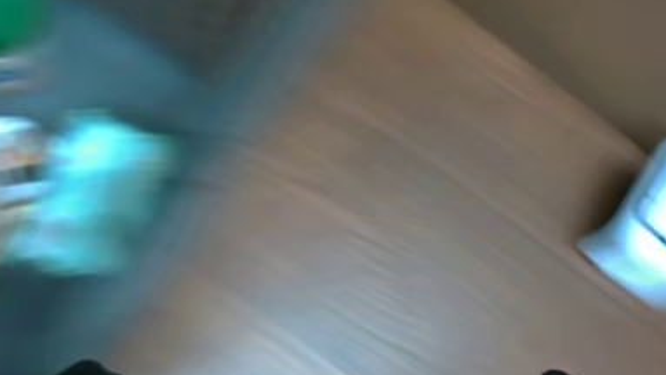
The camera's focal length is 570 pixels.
[request] I want to know how far pixel <390, 236> is from the camera.
[reply] approximately 0.519 m
[request] I want to know how far pixel <273, 240> is from pixel <141, 39>.
[reply] approximately 0.199 m
[request] camera to pixel <412, 61> distance pls
[reply] approximately 0.572 m
[request] Give the depth of pixel <381, 219> relative to the camera.
[reply] approximately 0.521 m
[request] In this picture, how far from the camera is pixel <315, 96>?
[reply] approximately 0.534 m
